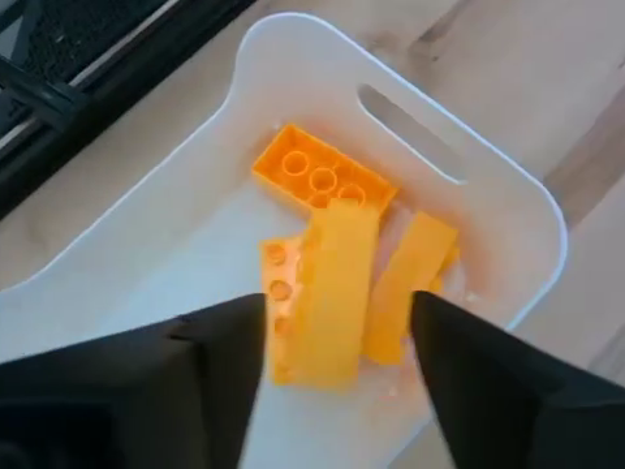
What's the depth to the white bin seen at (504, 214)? 16.5 centimeters
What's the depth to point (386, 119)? 23.9 centimeters
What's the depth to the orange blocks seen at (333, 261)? 18.0 centimeters
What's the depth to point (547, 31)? 24.6 centimeters
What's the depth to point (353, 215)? 18.3 centimeters
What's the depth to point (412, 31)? 25.4 centimeters
